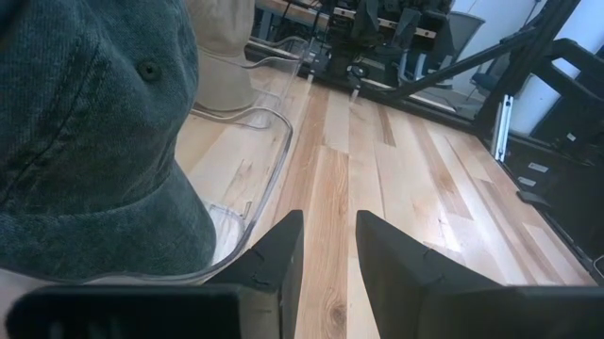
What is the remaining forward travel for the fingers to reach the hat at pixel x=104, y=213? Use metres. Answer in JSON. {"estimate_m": 0.03}
